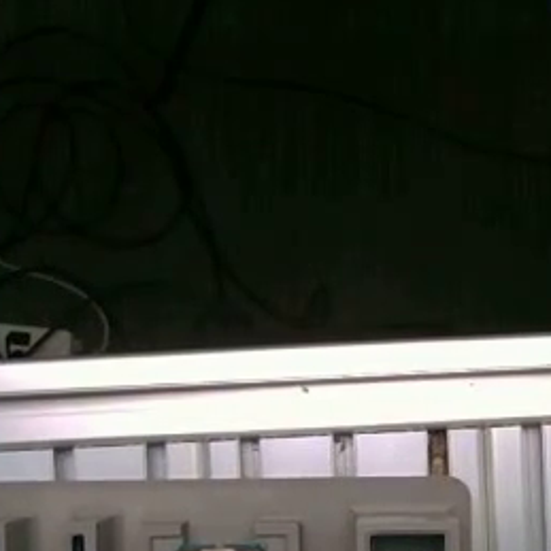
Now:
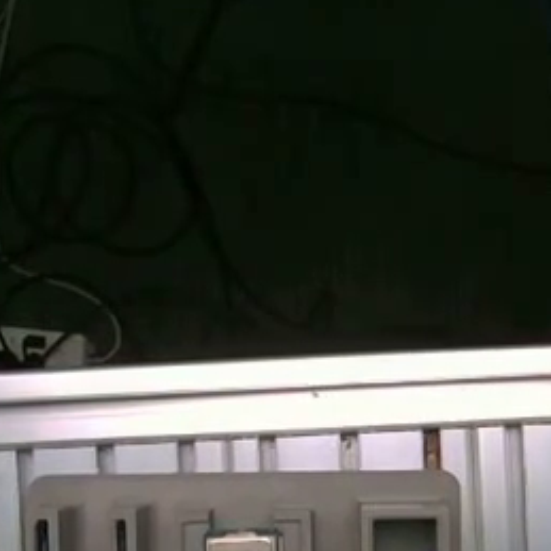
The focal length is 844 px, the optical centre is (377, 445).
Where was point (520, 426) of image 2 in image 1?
[539, 426]
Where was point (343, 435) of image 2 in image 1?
[336, 436]
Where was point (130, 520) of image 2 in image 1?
[90, 534]
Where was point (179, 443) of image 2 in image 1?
[148, 445]
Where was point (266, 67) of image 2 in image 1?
[261, 51]
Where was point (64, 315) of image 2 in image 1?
[50, 310]
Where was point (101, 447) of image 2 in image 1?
[58, 450]
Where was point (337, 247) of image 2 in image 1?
[334, 240]
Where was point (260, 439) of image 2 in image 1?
[241, 441]
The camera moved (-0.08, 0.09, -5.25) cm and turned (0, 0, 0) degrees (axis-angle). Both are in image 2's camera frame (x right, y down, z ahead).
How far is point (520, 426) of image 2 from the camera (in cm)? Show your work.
Same point in image 1: (539, 426)
Lens distortion: small
Without the rotation = (539, 426) rotated by (0, 0, 0) degrees = (539, 426)
Parallax in x = 539 - 520 = 19 px
Pixels from centre = 539 - 377 = 162 px
Depth = (focal length × move right - pixels from centre × move ahead) / parallax = (844 × (-0.08) - 162 × (-5.25)) / 19 = (-67.52 - (-850.5)) / 19 = 782.98 / 19 = 41.2 cm
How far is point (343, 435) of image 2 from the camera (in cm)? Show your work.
Same point in image 1: (336, 436)
Lens distortion: small
Without the rotation = (336, 436) rotated by (0, 0, 0) degrees = (336, 436)
Parallax in x = 336 - 343 = -7 px, too small to triangulate
Estimated depth ≈ 41.1 cm
